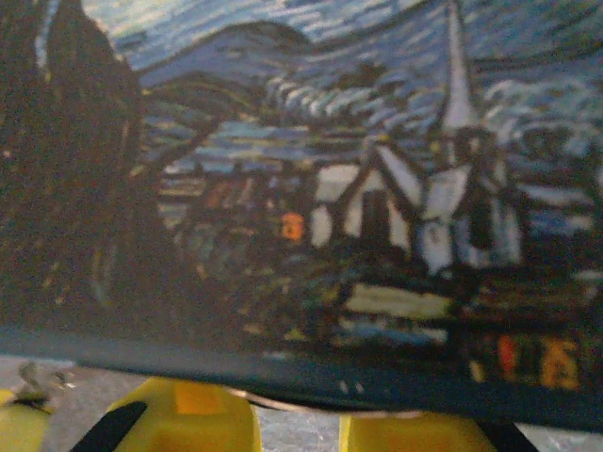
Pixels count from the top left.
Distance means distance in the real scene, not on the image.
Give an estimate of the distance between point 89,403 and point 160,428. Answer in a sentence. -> Taking depth into account, point 89,403 and point 160,428 are 26 centimetres apart.
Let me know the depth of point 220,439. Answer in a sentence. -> Point 220,439 sits 6 centimetres from the camera.
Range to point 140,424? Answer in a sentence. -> Seen from the camera, point 140,424 lies at a depth of 6 centimetres.
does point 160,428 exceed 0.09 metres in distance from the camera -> no
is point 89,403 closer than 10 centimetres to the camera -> no
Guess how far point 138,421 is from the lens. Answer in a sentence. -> Point 138,421 has a depth from the camera of 6 centimetres.
